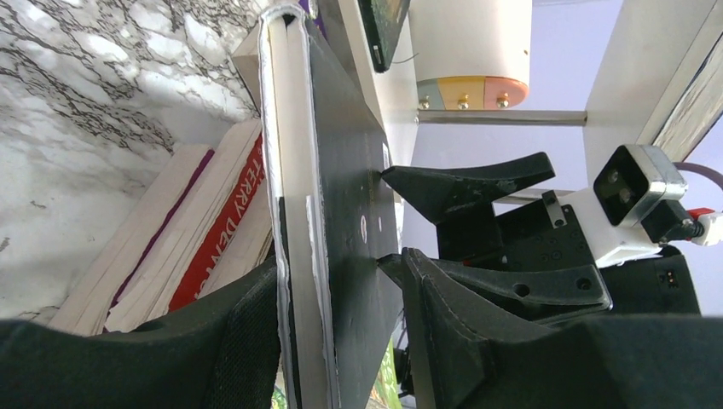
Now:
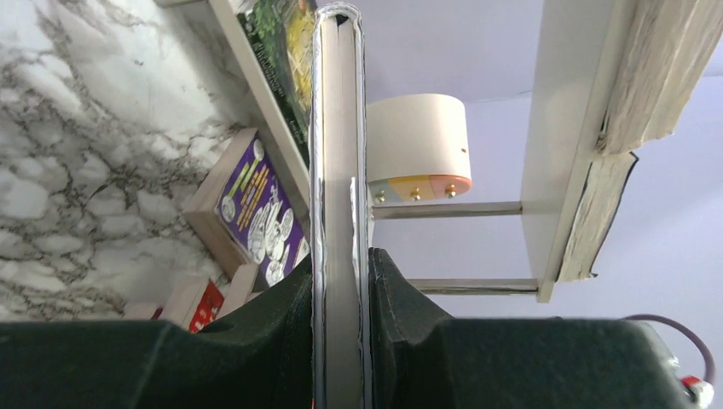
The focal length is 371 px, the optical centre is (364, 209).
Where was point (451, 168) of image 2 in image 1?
[509, 70]
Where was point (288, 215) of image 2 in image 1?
hidden
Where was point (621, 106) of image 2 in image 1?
out of view
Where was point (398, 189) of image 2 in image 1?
[445, 94]
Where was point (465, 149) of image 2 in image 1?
[527, 51]
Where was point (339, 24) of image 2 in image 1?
moved
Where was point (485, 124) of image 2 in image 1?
[545, 32]
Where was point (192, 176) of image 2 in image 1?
[238, 19]
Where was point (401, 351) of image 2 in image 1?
on the gripper
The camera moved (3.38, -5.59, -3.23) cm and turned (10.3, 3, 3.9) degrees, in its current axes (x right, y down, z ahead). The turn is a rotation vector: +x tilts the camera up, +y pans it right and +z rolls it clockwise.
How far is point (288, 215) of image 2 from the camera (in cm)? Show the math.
In image 1: hidden, so can't triangulate
Depth ≈ 45.8 cm
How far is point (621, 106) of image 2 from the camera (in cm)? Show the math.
In image 1: out of view, so can't triangulate
Depth ≈ 29.5 cm
